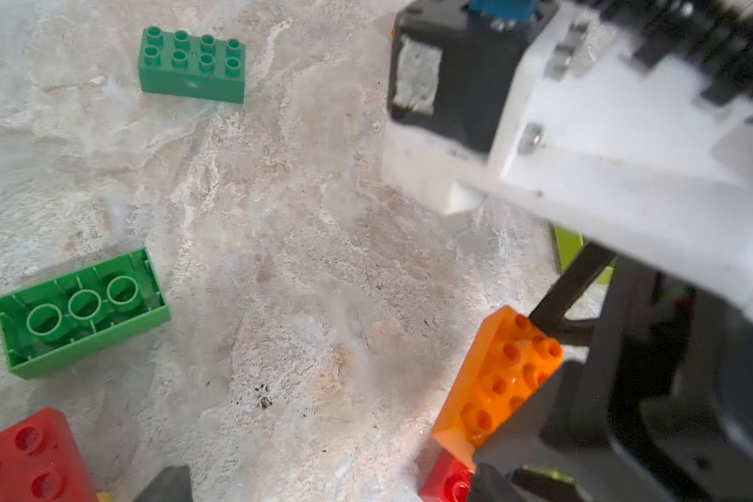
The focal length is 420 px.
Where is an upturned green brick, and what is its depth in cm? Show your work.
Position in the image: (80, 312)
Endpoints: (65, 275), (93, 350)
Size in pixels = √((93 - 65)² + (350 - 275)²) = 80 px
Real size ≈ 3.6 cm
Depth = focal length · real size / size in pixels = 420 · 3.6 / 80 = 18.9 cm
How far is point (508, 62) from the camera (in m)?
0.09
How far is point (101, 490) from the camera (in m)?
0.17
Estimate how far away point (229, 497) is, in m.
0.18
